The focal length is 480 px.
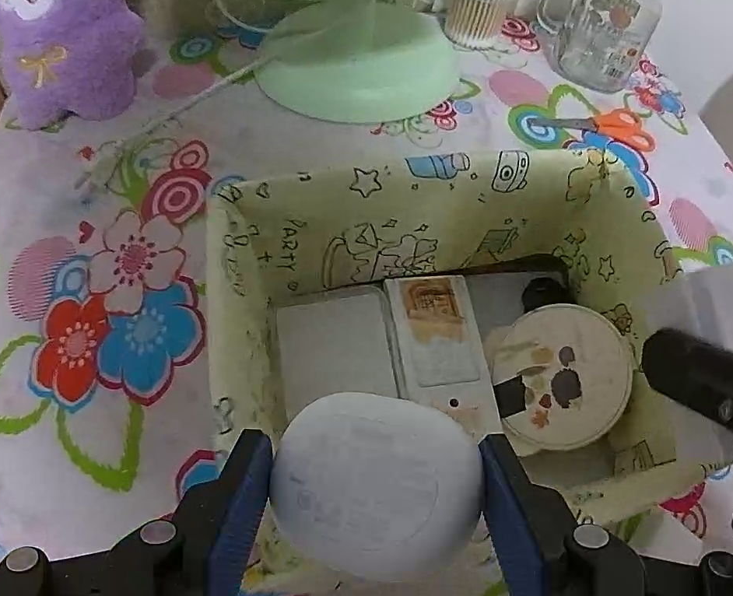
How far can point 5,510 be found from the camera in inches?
7.83

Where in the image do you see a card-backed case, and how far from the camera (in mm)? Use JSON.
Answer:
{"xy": [436, 335], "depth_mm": 233}

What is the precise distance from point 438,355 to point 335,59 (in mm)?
252

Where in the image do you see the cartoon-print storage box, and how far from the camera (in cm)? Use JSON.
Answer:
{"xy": [405, 199], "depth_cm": 20.2}

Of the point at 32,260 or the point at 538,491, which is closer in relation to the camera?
the point at 538,491

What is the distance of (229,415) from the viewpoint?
0.14m

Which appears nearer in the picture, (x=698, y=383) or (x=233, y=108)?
(x=698, y=383)

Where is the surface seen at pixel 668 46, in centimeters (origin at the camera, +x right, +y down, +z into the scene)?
(42.5, -36.3, 51.0)

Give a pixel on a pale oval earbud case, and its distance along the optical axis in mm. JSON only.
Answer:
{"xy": [375, 487], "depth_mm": 98}

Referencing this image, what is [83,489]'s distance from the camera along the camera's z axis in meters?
0.21

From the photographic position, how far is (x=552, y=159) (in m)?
0.20

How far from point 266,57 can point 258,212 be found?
0.23 metres

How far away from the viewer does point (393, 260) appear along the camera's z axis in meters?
0.24

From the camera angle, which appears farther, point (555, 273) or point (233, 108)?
point (233, 108)

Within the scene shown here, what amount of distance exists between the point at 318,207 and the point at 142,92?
275 mm

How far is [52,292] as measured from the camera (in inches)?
10.43

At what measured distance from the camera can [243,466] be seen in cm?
9.5

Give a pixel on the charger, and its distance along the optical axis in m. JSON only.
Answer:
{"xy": [731, 308], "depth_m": 0.108}

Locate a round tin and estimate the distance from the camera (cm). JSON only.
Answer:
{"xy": [560, 386], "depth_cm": 21.6}

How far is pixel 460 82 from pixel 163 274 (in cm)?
28.3

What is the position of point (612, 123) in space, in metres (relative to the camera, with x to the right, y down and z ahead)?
(0.219, -0.159, 0.369)

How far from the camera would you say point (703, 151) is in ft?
1.21
